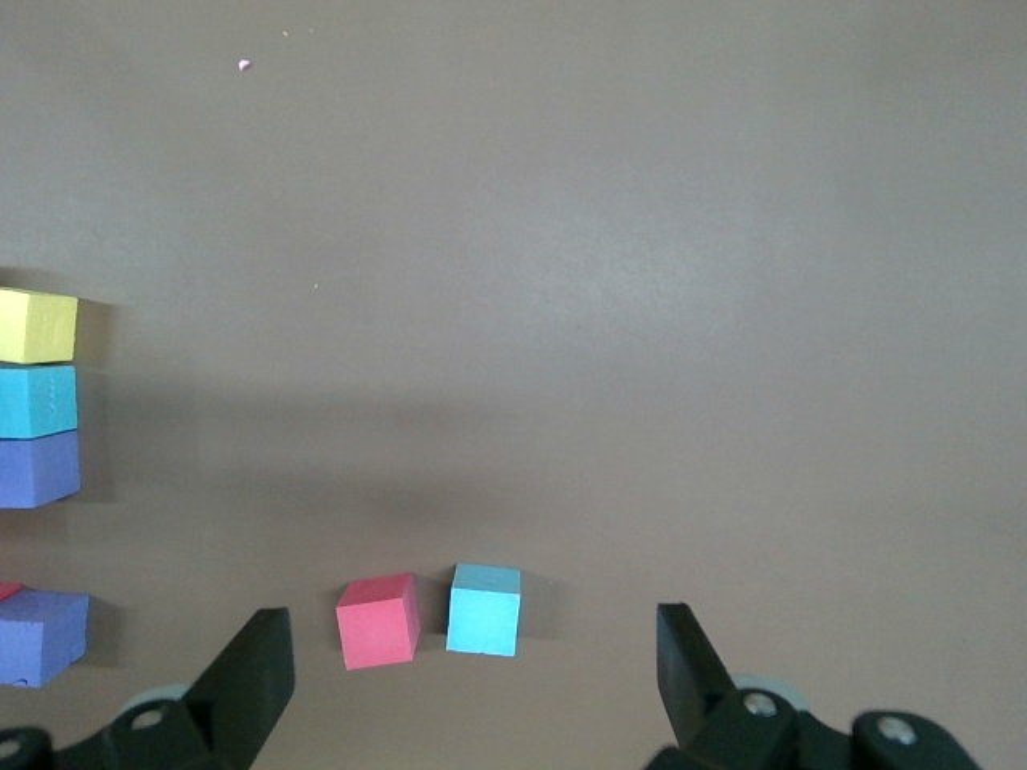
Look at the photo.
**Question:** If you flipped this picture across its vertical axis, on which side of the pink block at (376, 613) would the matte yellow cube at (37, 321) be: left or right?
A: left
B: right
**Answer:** B

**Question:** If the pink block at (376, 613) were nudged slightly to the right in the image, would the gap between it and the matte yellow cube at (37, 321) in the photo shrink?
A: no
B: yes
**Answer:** A

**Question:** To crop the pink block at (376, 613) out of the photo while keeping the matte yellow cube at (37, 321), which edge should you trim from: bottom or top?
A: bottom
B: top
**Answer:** A

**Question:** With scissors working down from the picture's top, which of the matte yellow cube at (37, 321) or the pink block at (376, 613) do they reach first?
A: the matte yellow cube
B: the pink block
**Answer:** A

